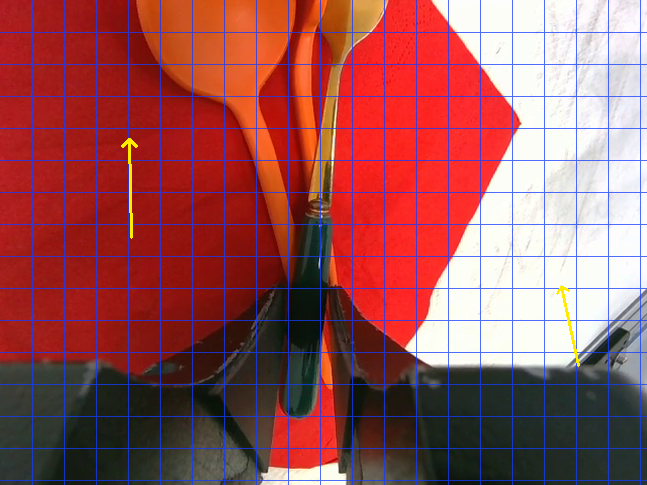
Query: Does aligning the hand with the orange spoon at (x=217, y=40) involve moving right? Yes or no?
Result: no
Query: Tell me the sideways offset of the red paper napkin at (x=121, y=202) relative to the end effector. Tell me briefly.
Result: 50 mm to the left, more or less.
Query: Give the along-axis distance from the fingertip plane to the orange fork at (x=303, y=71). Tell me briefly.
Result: 34 mm.
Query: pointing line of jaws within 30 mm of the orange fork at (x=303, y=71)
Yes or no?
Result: no
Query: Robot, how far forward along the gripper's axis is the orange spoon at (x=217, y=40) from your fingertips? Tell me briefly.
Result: 23 mm from the fingertips.
